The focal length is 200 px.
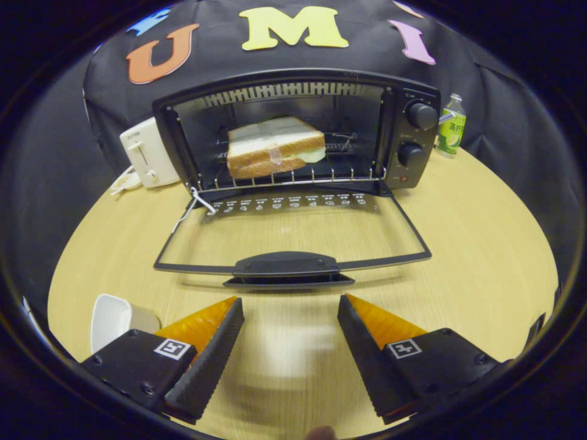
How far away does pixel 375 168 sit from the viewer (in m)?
0.226

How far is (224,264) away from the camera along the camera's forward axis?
0.645 feet

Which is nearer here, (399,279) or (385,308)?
(385,308)

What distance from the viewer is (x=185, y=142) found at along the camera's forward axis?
19.4cm

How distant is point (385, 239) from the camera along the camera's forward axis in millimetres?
205

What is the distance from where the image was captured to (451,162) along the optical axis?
34.0cm

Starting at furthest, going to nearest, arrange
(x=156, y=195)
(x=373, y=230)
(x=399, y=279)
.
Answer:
(x=156, y=195) > (x=373, y=230) > (x=399, y=279)

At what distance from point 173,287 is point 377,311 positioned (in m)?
0.200

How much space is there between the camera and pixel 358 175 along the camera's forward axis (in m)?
0.242

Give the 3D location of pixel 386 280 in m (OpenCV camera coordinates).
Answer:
(0.093, 0.069, 0.172)

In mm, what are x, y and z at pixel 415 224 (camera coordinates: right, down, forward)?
(158, 6, 220)

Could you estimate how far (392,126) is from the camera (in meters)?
0.175

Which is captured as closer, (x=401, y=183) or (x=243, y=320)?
(x=243, y=320)

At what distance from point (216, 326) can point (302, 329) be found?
0.079m

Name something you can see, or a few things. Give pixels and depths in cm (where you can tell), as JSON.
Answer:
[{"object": "knobs", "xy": [420, 114], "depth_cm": 14.4}, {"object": "wire rack", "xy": [293, 177]}, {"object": "toaster oven", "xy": [356, 117]}]

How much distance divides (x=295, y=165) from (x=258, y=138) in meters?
0.058

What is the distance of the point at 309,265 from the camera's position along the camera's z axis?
0.508 feet

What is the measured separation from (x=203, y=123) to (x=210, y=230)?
6.92 inches
